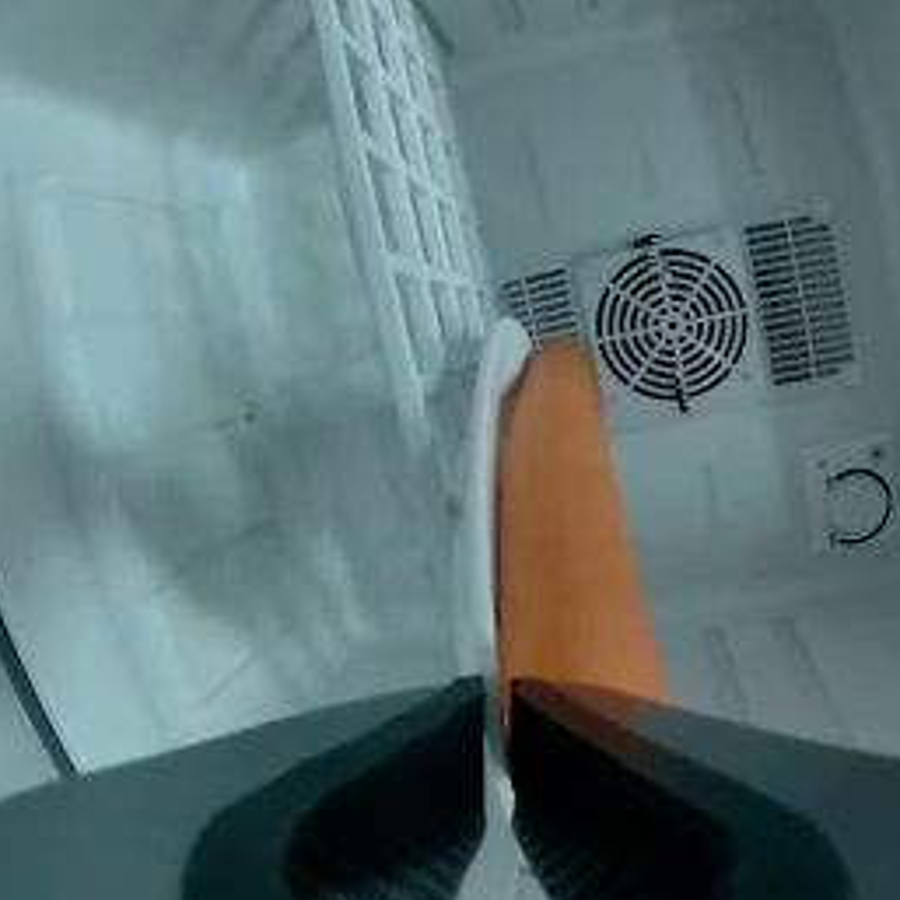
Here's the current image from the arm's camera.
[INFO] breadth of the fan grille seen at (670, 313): 78 mm.
